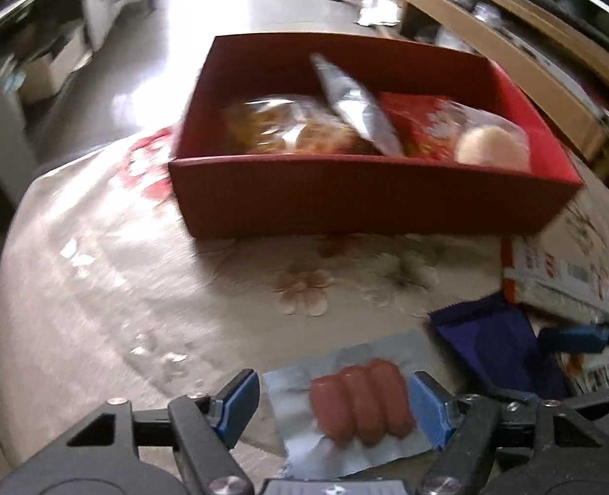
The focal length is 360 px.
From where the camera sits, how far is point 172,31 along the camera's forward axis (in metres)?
1.136

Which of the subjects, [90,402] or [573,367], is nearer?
[90,402]

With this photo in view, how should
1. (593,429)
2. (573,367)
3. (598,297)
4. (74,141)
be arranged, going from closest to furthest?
1. (593,429)
2. (573,367)
3. (598,297)
4. (74,141)

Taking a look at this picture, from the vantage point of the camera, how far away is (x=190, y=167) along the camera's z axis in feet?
0.600

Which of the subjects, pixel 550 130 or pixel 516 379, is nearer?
pixel 516 379

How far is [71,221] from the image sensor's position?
240 millimetres

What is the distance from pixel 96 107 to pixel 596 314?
3.557 feet

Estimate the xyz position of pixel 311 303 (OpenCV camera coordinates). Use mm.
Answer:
(4, 34, 217)

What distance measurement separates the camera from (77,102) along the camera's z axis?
2.732 ft

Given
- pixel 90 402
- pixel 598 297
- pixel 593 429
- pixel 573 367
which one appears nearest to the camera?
pixel 593 429

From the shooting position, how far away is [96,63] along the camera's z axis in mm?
983

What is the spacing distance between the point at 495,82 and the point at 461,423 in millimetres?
346

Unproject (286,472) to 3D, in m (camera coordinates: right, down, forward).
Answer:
(-0.011, 0.114, 0.161)

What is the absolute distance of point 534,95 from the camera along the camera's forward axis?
0.454m

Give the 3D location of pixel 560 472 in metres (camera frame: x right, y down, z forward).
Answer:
(0.050, 0.042, 0.047)

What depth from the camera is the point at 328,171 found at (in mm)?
195

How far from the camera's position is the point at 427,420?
0.108 metres

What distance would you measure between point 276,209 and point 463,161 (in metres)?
0.147

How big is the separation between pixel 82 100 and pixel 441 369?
3.573ft

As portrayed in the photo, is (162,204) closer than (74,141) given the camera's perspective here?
Yes

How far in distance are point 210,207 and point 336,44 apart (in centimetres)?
20.2

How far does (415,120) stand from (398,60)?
7.2 centimetres

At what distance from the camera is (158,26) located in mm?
1172
